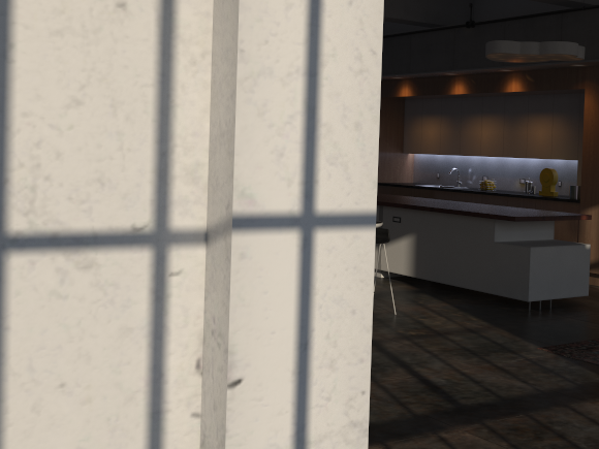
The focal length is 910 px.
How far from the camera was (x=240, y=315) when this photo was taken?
7.09 feet

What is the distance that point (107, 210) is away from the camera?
2.12 meters

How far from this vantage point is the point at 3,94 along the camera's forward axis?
1.99m

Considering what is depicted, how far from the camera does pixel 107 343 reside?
2149mm

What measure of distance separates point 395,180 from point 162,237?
516 inches

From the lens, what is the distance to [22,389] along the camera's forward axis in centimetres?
206

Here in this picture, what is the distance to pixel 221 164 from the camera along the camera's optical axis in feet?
7.13

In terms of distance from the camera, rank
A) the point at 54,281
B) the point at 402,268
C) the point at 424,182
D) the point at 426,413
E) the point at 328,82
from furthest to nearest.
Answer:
the point at 424,182, the point at 402,268, the point at 426,413, the point at 328,82, the point at 54,281

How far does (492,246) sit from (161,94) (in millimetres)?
7713

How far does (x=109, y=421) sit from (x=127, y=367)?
0.12m

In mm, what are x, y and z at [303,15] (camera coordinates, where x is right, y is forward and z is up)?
(8, 2173, 497)

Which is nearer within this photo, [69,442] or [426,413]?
[69,442]

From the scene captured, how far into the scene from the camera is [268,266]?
219 centimetres

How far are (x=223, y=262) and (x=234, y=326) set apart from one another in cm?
15

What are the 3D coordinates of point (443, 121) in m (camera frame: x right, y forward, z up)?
(2.27, 14.25, 1.63)

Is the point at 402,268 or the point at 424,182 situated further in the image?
the point at 424,182

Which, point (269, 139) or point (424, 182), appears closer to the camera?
point (269, 139)

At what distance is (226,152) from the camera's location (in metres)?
2.15

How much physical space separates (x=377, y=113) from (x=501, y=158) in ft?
37.8

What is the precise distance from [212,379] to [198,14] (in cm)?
86

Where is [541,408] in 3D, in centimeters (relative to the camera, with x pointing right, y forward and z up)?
(152, 566, -116)

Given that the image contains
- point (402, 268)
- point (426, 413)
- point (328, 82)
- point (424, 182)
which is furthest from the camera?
point (424, 182)

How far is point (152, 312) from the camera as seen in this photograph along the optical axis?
220 cm
